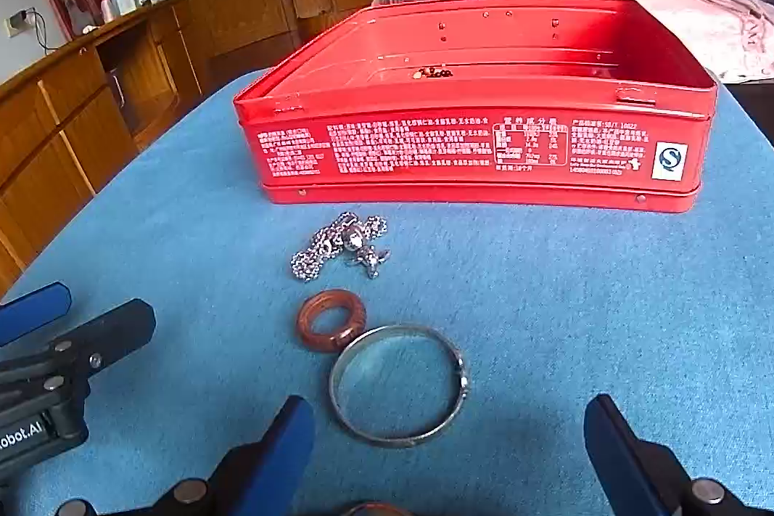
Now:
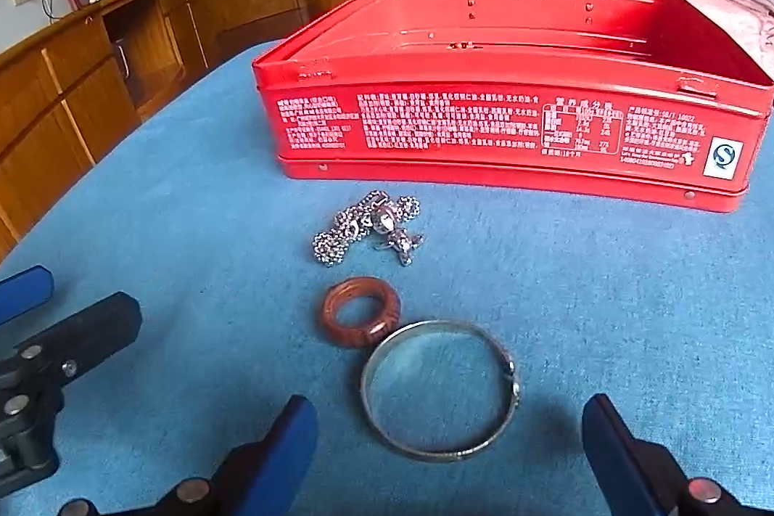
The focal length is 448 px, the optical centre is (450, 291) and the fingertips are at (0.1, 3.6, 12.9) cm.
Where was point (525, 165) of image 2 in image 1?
[483, 180]
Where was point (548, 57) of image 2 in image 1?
[497, 80]
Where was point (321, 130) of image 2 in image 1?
[298, 159]
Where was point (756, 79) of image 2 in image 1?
[700, 82]
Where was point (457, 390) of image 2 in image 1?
[414, 386]
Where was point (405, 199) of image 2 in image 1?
[373, 218]
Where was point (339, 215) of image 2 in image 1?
[314, 235]
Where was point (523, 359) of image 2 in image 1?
[474, 357]
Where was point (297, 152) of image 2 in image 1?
[278, 180]
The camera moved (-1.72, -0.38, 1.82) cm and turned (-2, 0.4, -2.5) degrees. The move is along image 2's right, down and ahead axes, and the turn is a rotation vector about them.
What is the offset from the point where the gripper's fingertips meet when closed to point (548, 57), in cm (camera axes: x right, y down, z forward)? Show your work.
Same point in image 1: (497, 80)
Lens distortion: too large to triangulate
Estimated depth ≈ 15.4 cm
Right of the camera ≈ 3.8 cm
Down from the camera ≈ -9.1 cm
Offset = (right, down, depth) - fingertips = (3.8, -9.1, 15.4) - (0.1, 3.6, 12.9) = (3.7, -12.7, 2.5) cm
Would closing now pinch that exact spot? no
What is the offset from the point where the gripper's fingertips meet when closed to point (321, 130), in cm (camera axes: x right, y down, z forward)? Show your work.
Same point in image 1: (298, 159)
Lens distortion: too large to triangulate
Estimated depth ≈ 20.3 cm
Right of the camera ≈ -6.3 cm
Down from the camera ≈ -7.9 cm
Offset = (right, down, depth) - fingertips = (-6.3, -7.9, 20.3) - (0.1, 3.6, 12.9) = (-6.4, -11.5, 7.4) cm
Would closing now pinch that exact spot? no
